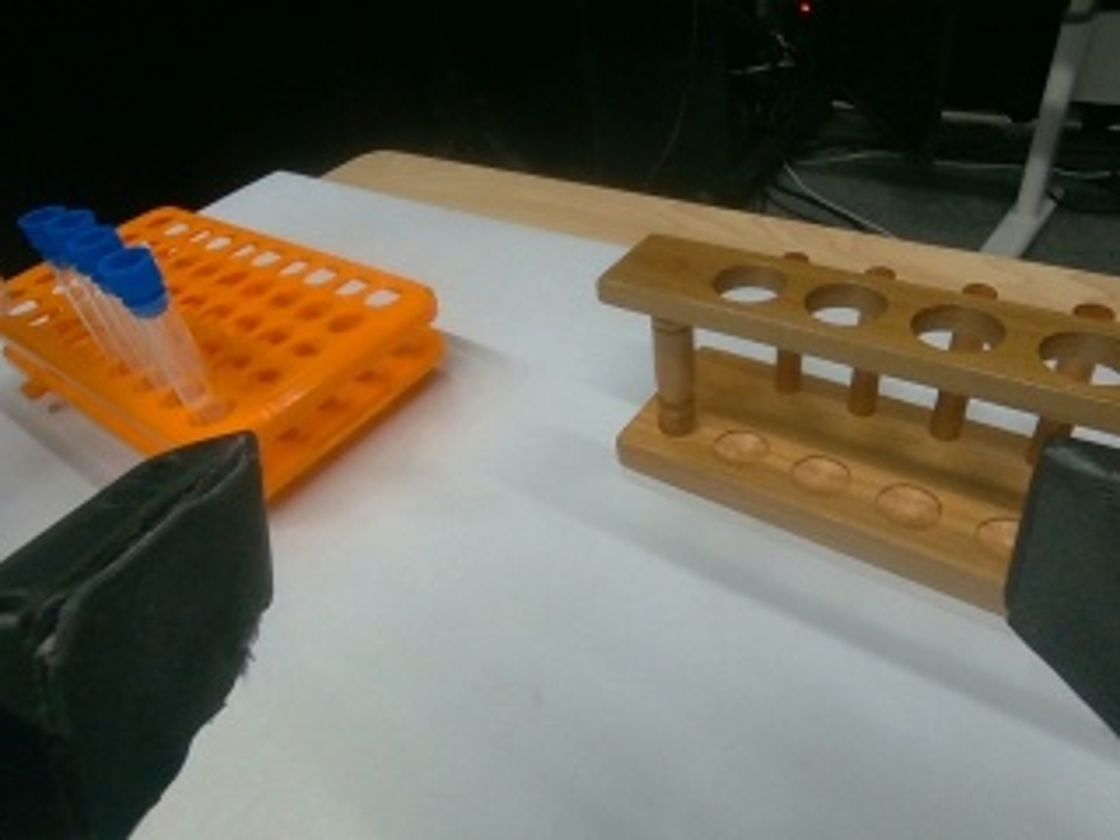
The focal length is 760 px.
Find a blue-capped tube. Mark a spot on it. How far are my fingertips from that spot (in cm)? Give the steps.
Where the fingertips would meet: pixel (618, 463), depth ~ 11.2 cm
Blue-capped tube: pixel (131, 271), depth ~ 23.6 cm
Ahead = object depth - fingertip depth = 23.6 - 11.2 = 12.4 cm
Right of the fingertips ~ -14.2 cm
Down from the fingertips ~ -5.2 cm
Total distance = sqrt(ahead**2 + right**2 + down**2) = sqrt(12.4**2 + (-14.2)**2 + (-5.2)**2) = 19.6 cm
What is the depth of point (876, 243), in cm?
43.6
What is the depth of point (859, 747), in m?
0.20
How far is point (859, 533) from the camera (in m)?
0.24
